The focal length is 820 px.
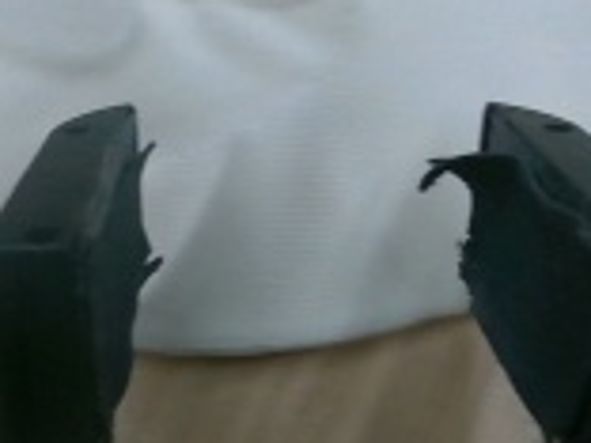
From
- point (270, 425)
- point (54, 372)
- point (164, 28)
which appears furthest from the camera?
point (164, 28)

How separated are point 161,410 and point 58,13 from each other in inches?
2.68

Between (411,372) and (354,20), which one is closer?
(411,372)

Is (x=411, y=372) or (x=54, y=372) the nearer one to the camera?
(x=54, y=372)

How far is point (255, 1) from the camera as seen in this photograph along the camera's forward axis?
133 millimetres

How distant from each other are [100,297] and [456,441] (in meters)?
0.053

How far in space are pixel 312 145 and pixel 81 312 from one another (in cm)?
5.8

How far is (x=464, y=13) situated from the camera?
135 mm

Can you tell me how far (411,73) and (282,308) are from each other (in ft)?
0.145

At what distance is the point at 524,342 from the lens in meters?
0.088

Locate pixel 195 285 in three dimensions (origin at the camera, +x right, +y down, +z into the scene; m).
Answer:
(-0.014, 0.009, 0.113)

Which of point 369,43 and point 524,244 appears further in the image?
point 369,43

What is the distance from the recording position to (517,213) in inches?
3.51

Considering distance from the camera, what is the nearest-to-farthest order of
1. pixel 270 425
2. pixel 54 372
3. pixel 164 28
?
pixel 54 372
pixel 270 425
pixel 164 28

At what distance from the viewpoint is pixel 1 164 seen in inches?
4.74

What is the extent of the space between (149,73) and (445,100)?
4.6 centimetres

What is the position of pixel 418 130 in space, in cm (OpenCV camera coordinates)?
(1.9, -1.4, 12.5)

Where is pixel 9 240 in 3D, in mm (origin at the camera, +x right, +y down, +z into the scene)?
(-26, 2, 74)

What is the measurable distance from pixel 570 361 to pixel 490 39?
0.227ft

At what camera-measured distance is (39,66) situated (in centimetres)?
12.8

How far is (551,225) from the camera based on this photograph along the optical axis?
0.083m

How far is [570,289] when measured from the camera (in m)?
0.079

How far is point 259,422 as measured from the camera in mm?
107
